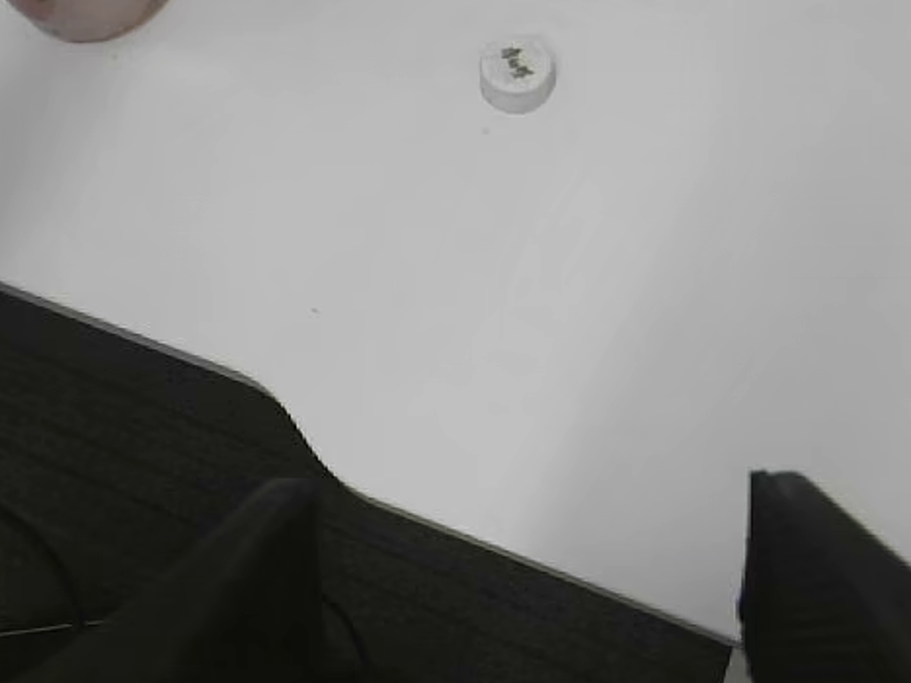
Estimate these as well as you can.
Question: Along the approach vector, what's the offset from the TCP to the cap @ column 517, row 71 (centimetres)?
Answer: Roughly 28.5 cm.

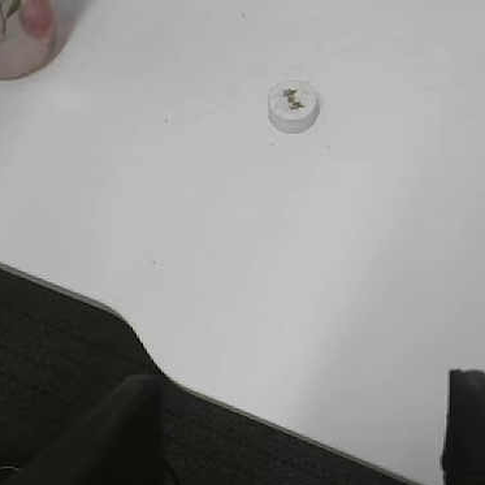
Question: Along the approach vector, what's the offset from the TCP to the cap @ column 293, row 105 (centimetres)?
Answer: Roughly 28.2 cm.

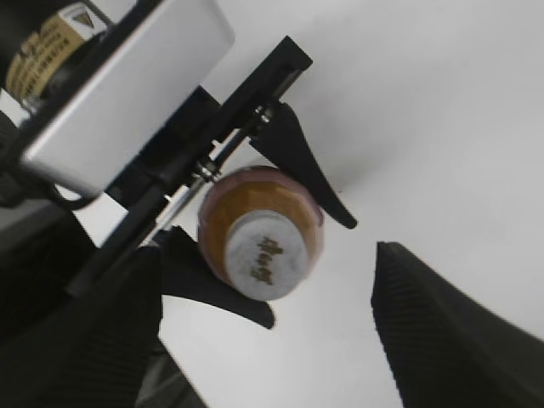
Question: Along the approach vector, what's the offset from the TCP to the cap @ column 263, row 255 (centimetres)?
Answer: Roughly 2.2 cm.

